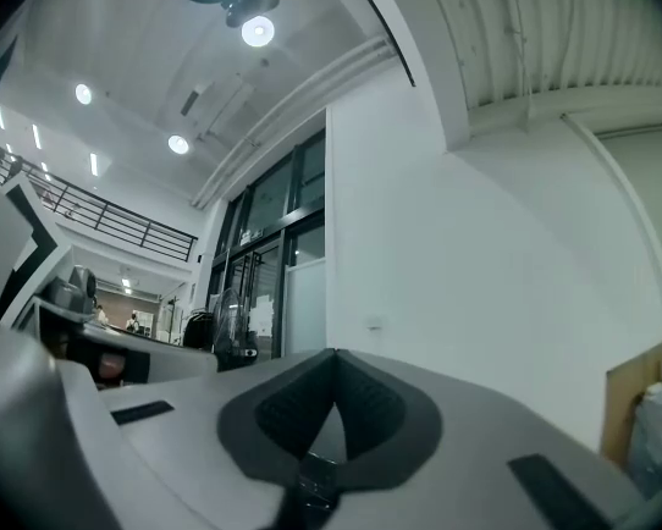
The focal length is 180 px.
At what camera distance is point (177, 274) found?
4.086 m

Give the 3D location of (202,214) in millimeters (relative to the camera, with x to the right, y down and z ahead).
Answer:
(-4027, -1553, 4990)

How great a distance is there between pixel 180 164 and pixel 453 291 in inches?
248.73

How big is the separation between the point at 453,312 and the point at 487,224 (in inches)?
21.77

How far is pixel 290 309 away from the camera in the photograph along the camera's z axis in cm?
209.0

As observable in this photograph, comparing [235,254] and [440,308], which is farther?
[235,254]

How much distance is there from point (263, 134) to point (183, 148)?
1989 mm

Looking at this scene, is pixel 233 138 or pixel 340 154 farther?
pixel 233 138

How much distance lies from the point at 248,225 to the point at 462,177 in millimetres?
3665

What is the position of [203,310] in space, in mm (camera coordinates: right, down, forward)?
(-2472, 892, 3136)

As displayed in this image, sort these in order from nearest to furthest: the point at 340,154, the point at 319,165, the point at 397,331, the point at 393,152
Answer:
1. the point at 397,331
2. the point at 393,152
3. the point at 340,154
4. the point at 319,165

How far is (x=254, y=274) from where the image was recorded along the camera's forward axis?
2720 mm

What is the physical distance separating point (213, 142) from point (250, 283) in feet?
12.336

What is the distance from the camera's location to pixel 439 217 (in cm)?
104.1

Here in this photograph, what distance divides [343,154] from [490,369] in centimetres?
215.7

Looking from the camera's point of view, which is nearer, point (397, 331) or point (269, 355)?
point (397, 331)

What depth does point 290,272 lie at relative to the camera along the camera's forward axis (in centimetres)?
226.6

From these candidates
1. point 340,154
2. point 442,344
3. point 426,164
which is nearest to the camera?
point 442,344

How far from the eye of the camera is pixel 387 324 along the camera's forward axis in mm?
1073

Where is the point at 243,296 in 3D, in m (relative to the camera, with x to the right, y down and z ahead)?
(-1.323, 0.474, 2.636)

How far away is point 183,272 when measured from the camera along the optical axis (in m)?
4.216

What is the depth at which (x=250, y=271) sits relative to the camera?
2715 mm

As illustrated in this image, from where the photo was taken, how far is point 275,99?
286.9cm
